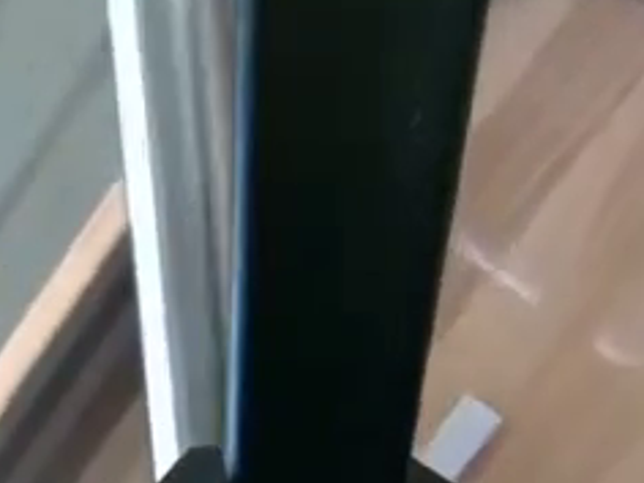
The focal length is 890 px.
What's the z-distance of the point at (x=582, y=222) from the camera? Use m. 0.194 meters.
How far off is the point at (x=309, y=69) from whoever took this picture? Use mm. 64 millimeters.
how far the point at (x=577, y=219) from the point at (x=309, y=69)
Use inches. 5.6 inches.
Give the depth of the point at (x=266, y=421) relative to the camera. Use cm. 7.5 centimeters.
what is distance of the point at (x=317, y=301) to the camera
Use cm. 7.1 centimeters.
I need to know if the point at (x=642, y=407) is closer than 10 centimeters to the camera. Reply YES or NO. NO.
